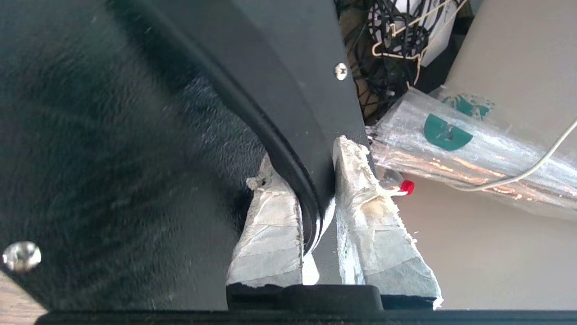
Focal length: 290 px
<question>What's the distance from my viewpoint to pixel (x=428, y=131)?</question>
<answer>570 millimetres</answer>
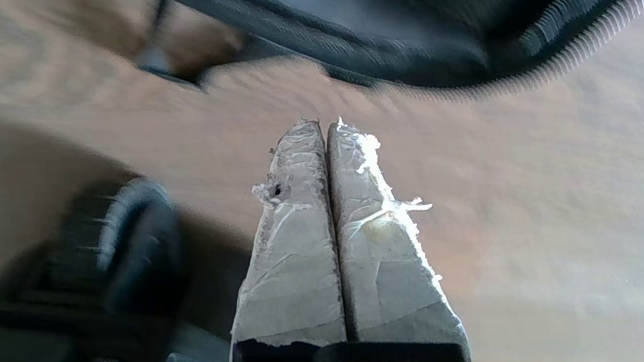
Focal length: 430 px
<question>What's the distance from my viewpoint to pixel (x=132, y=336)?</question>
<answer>305 millimetres</answer>
